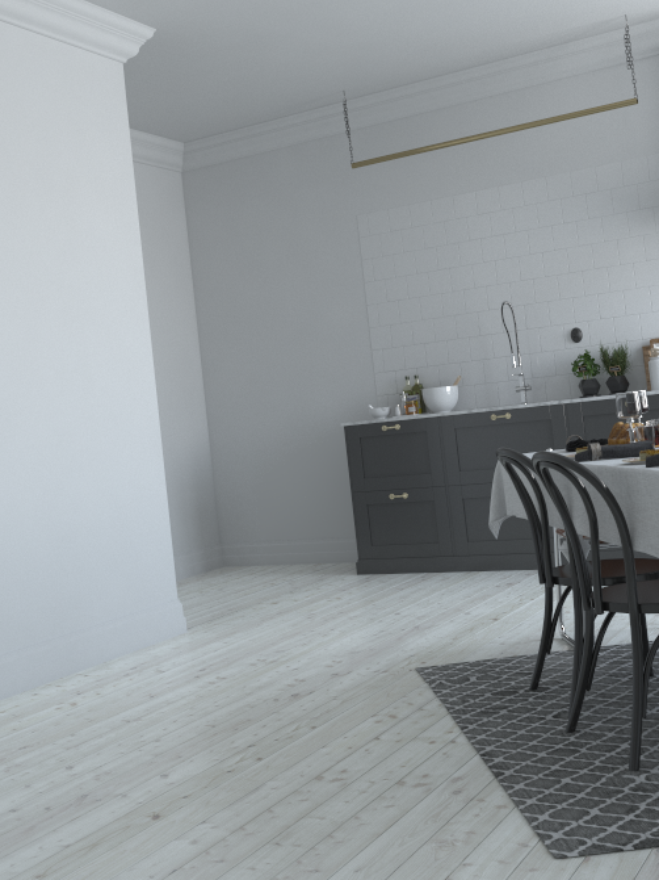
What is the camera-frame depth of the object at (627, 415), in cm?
407.8
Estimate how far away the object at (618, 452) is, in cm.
386.5
